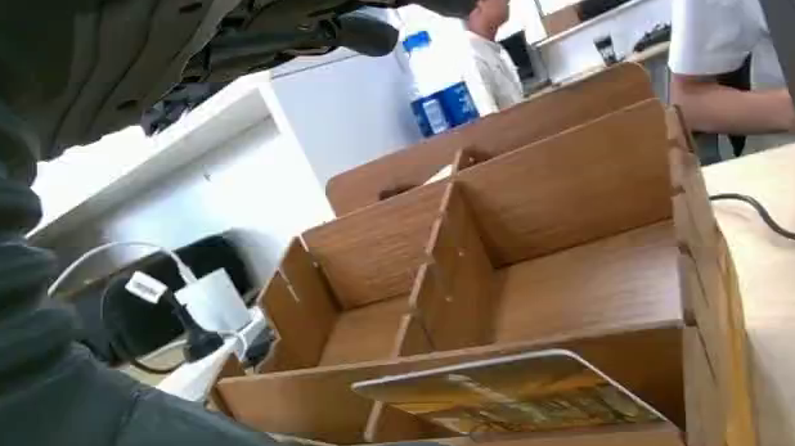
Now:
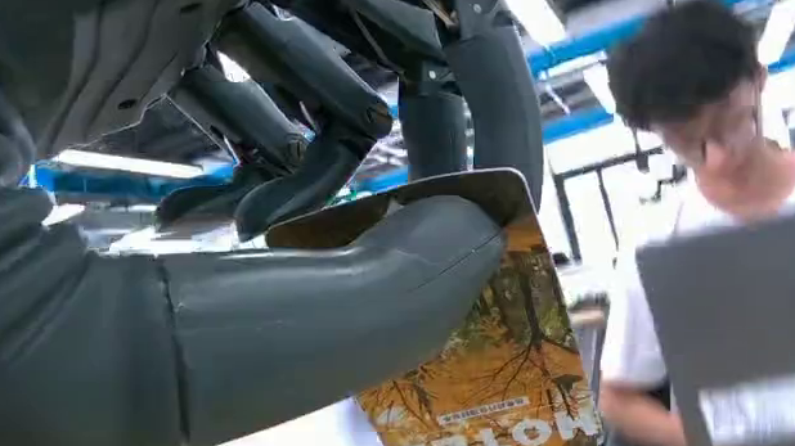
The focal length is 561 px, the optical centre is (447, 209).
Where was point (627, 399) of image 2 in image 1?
[698, 88]
